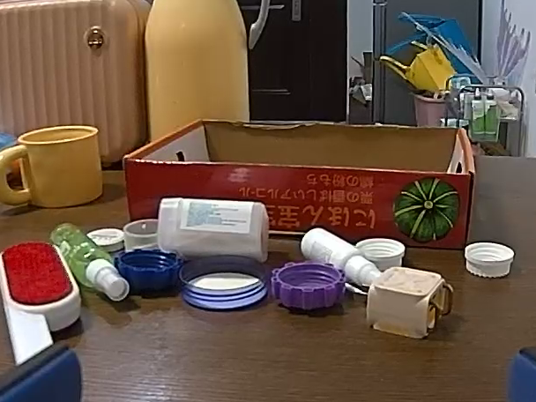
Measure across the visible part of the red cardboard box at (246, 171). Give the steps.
Actual span ≈ 32.2 cm
Edge pixels: (123, 161), (472, 190)
Span in the image = sqrt((472 - 123)^2 + (190 - 161)^2) = 350 px
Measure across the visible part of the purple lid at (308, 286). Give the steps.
Actual span ≈ 5.2 cm
Edge pixels: (271, 286), (344, 286)
Span in the image = 344 - 271 = 73 px
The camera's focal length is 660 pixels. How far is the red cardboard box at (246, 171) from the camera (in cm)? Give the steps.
Depth = focal length * actual span / span in the image = 660 * 32.2 / 350 = 60.7 cm
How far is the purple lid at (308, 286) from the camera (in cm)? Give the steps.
Depth = focal length * actual span / span in the image = 660 * 5.2 / 73 = 47.0 cm
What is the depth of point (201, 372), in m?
0.385
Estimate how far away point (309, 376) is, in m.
0.381
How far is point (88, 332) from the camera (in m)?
0.431
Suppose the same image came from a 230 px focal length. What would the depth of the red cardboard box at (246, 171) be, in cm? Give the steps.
Depth = focal length * actual span / span in the image = 230 * 32.2 / 350 = 21.2 cm
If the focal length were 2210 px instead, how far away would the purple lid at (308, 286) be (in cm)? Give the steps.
Depth = focal length * actual span / span in the image = 2210 * 5.2 / 73 = 157.4 cm
